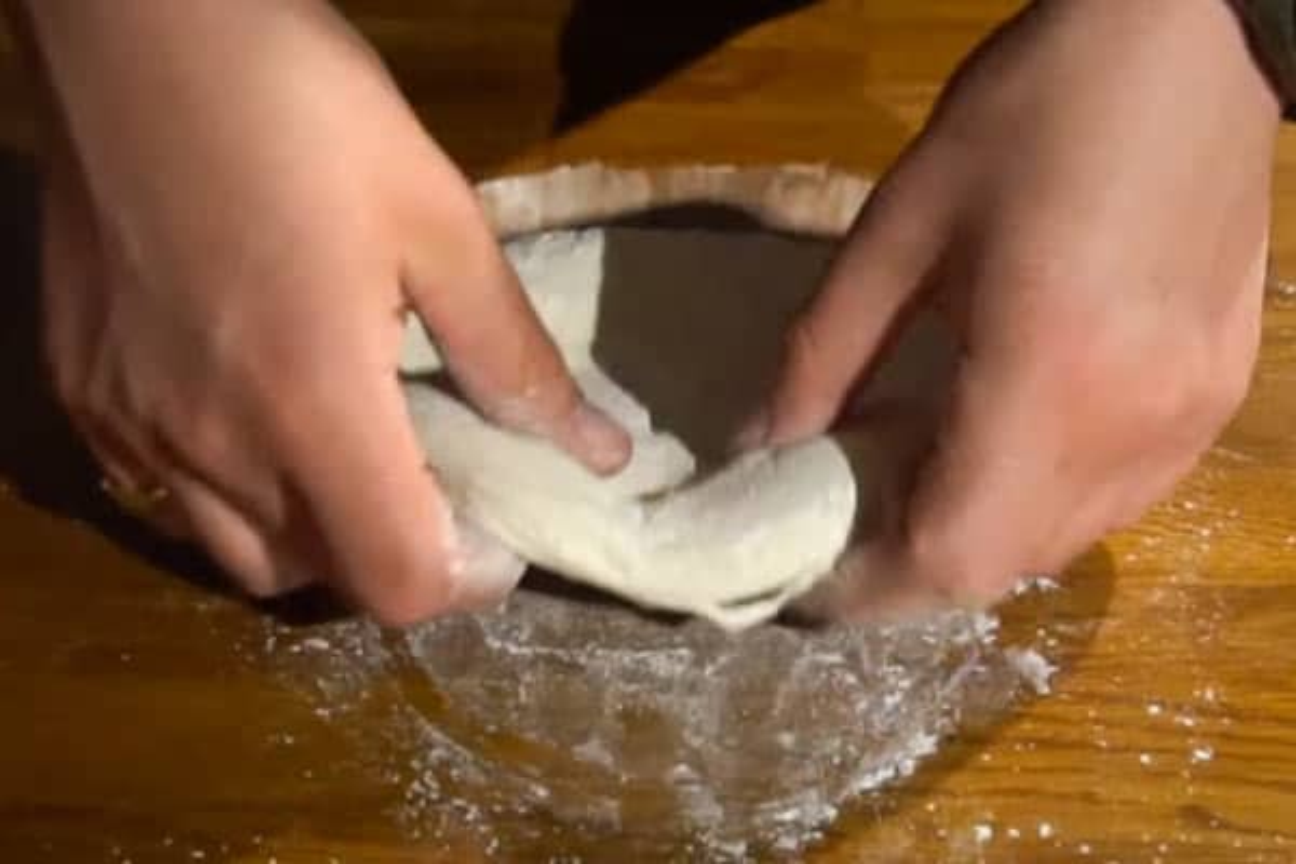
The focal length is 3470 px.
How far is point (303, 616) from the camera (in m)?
0.942
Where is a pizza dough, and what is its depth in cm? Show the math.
Position in the image: (662, 484)
Edges: (510, 247), (800, 592)
Span in pixels = sqrt((800 - 510)^2 + (592 - 247)^2) = 451 px
Real span ≈ 11.5 cm
Distance from the camera = focal length * real span / span in pixels = 3470 * 11.5 / 451 = 88.5 cm
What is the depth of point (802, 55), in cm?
104.7
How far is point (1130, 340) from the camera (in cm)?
83.2
